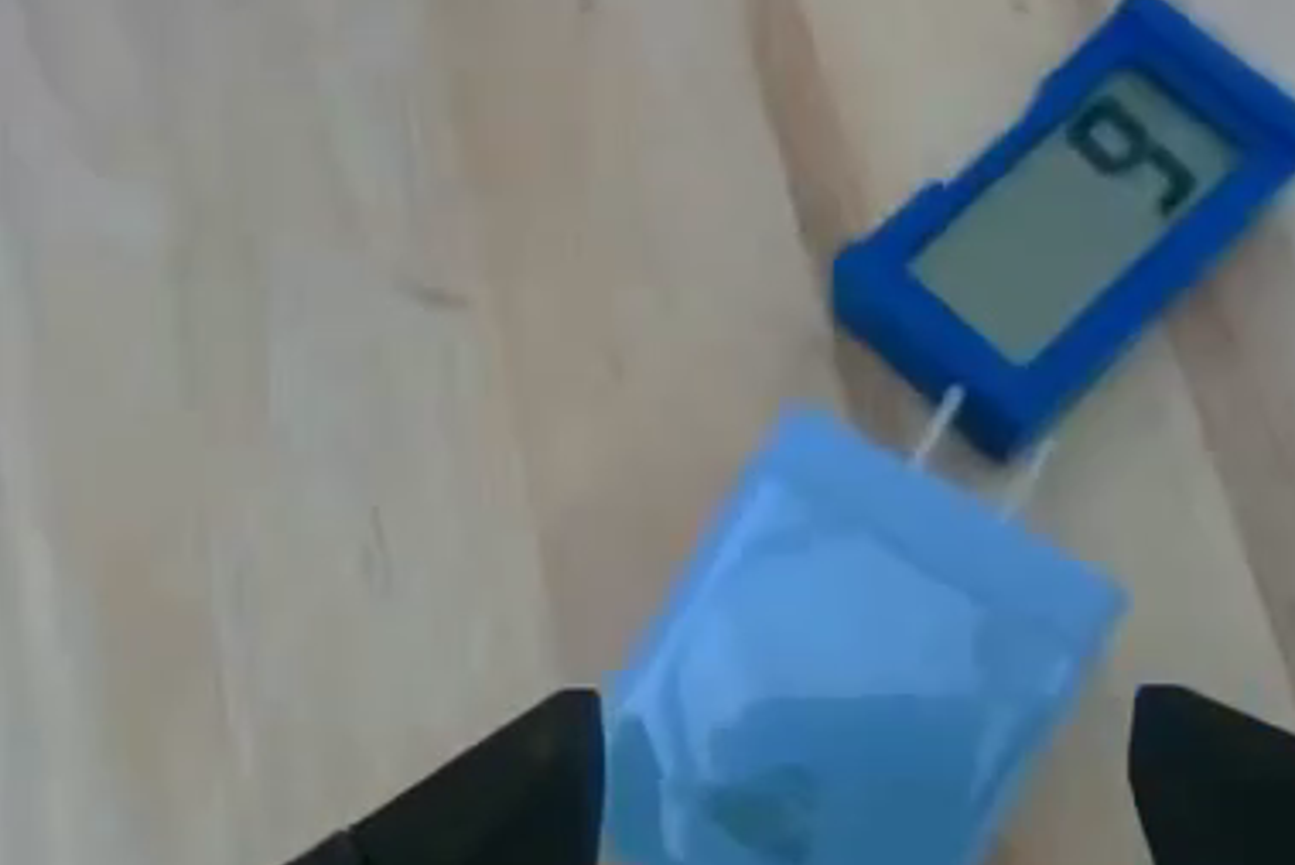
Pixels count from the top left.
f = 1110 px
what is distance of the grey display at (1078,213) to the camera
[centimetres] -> Around 15.0 centimetres
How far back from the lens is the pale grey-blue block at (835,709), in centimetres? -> Around 11.9 centimetres
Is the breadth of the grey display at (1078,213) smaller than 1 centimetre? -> No
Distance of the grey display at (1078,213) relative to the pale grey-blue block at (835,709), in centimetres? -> Around 7.8 centimetres
